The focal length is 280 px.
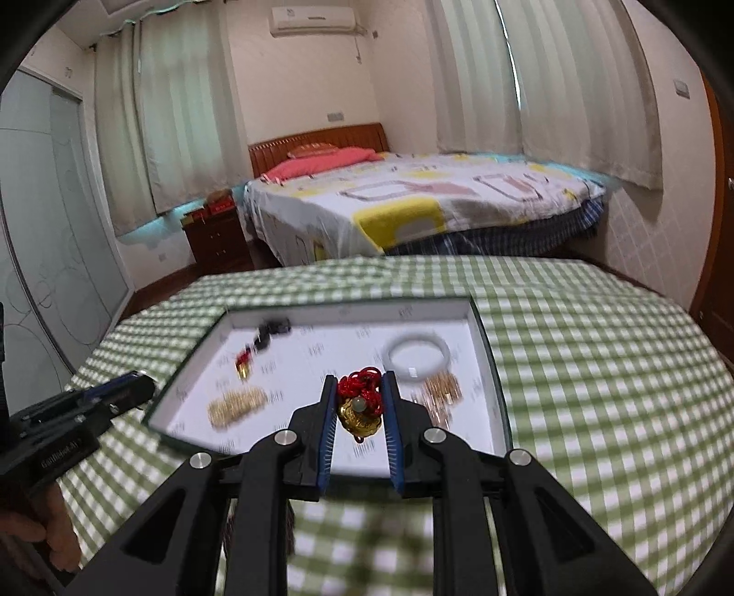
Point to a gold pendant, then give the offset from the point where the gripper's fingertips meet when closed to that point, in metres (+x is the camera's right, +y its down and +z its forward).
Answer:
[358,403], offset (-0.001, 0.001, -0.015)

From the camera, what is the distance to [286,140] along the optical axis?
6.969 ft

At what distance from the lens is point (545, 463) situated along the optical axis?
158mm

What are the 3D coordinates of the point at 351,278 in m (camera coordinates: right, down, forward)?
(-0.013, -0.062, 0.483)

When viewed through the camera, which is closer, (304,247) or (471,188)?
(471,188)

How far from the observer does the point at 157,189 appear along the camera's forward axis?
1694 millimetres

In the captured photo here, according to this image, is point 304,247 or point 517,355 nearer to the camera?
point 517,355

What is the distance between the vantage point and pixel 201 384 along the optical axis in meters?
0.296

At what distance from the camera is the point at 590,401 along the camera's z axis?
18.7cm

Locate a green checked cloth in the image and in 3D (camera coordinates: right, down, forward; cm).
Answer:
(597, 366), at (25.4, 5.6, 21.5)

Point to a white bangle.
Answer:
(416, 357)

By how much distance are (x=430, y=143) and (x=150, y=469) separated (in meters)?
2.582

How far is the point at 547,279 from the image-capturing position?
40.3 cm

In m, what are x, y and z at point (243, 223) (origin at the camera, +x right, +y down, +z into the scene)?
(-1.016, -0.810, 2.258)

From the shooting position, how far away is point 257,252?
7.499 ft

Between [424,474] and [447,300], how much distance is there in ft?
0.875

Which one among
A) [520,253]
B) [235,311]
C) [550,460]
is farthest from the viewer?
[520,253]

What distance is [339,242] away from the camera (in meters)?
0.614

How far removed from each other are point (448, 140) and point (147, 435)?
90.24 inches

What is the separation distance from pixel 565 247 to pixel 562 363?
157.7 centimetres
